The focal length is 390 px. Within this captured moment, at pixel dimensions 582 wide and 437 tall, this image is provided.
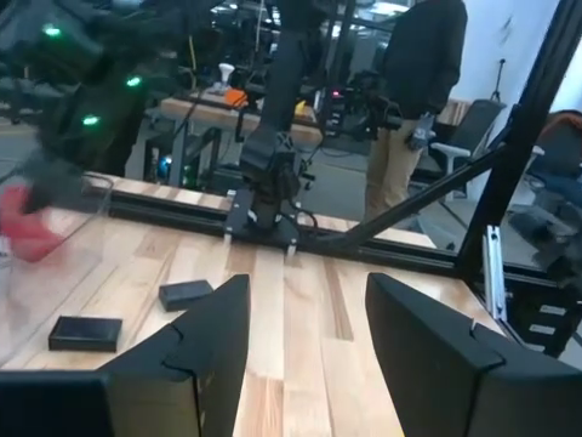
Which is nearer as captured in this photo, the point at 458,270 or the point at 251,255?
the point at 251,255

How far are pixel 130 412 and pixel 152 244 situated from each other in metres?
0.59

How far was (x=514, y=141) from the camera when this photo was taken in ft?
1.99

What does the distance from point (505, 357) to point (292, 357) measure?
393 mm

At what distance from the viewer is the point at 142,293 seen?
18.78 inches

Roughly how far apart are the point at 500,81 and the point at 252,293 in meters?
4.71

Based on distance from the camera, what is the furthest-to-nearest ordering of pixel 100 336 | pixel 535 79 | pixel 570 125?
pixel 570 125
pixel 535 79
pixel 100 336

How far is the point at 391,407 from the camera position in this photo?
394 mm

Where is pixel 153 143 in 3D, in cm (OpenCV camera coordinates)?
(-90.5, -48.9, 255.0)

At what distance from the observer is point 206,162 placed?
9.563 ft

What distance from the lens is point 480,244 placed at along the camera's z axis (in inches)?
26.64

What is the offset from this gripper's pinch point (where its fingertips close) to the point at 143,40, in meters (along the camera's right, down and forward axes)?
(-0.151, -0.195, 0.271)

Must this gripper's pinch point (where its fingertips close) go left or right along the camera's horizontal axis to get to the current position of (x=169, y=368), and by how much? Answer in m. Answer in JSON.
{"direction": "left", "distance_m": 0.024}

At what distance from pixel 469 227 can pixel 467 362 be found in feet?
2.24

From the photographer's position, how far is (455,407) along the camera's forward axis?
0.214 ft

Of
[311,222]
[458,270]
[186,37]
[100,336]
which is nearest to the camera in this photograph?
[100,336]

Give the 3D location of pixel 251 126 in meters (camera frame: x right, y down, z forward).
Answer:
(-0.198, -0.455, 1.957)

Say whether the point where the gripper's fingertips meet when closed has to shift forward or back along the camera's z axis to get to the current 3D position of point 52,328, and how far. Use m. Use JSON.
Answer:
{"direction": "forward", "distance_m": 0.282}

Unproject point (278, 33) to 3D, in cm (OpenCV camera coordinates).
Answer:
(-1.9, -27.3, 58.0)

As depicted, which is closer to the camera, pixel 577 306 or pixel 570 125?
pixel 577 306

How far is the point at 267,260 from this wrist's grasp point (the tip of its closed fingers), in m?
0.52

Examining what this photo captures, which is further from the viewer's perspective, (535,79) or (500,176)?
(500,176)

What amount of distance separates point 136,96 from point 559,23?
57.4cm

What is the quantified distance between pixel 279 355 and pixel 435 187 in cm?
38.7

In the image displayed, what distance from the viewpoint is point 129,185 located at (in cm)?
79.7

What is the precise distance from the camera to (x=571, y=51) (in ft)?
1.84

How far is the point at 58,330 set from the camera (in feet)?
1.21
